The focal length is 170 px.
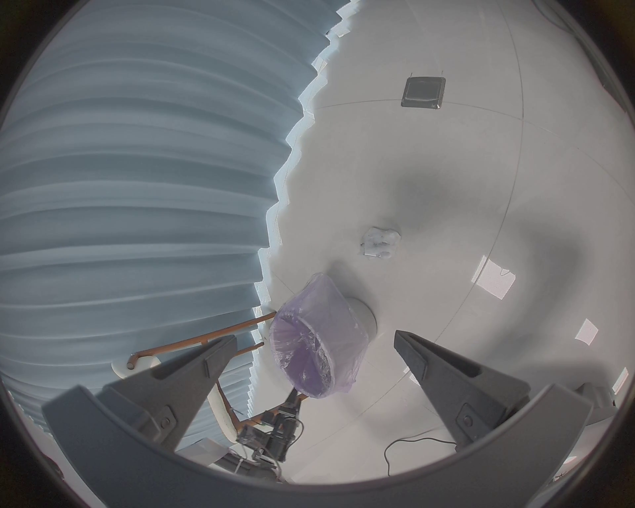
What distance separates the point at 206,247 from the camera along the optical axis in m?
0.599

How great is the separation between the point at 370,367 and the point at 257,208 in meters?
0.785

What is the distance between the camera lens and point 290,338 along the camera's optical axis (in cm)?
42.8

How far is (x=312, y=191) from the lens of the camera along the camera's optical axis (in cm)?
62.5

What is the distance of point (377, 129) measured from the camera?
412 millimetres

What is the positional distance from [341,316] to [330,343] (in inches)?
2.61

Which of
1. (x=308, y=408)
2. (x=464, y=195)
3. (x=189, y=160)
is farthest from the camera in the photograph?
(x=308, y=408)

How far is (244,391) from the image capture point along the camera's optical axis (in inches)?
50.79

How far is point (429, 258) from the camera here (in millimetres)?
362

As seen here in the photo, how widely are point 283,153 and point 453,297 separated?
76.8cm

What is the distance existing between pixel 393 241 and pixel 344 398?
65.2 cm

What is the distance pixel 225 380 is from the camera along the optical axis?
104.4 centimetres

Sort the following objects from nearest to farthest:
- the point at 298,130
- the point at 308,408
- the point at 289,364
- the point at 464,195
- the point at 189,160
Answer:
the point at 464,195, the point at 289,364, the point at 189,160, the point at 298,130, the point at 308,408

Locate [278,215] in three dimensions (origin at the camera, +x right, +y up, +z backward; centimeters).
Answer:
(-18.2, 18.5, -79.4)

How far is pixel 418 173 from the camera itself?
358 millimetres

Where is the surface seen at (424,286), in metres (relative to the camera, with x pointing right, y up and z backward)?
(0.264, -0.079, -0.375)

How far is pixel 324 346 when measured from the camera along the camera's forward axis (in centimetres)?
29.9

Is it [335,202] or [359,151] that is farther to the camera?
[335,202]

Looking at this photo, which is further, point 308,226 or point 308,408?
point 308,408

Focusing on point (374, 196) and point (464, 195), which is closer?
point (464, 195)

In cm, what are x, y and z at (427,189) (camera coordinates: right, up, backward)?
(26.2, 15.3, -34.8)

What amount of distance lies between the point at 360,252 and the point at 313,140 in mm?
473

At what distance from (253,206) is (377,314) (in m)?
0.654
